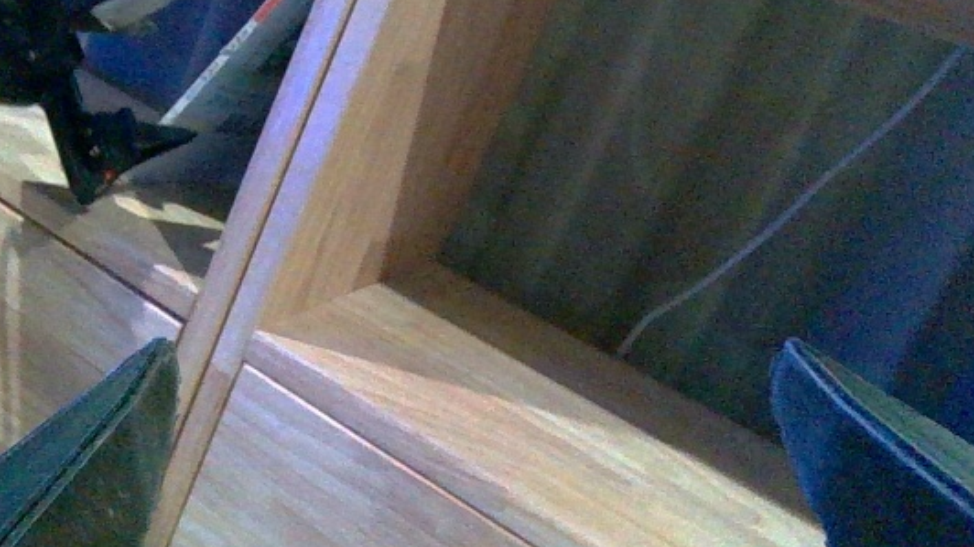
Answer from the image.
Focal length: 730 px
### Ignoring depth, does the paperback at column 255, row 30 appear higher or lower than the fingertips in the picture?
Higher

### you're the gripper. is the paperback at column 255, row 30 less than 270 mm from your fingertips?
No

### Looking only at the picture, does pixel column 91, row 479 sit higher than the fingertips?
No

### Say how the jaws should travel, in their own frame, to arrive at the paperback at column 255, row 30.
103 mm to the left, 61 mm down, 359 mm forward

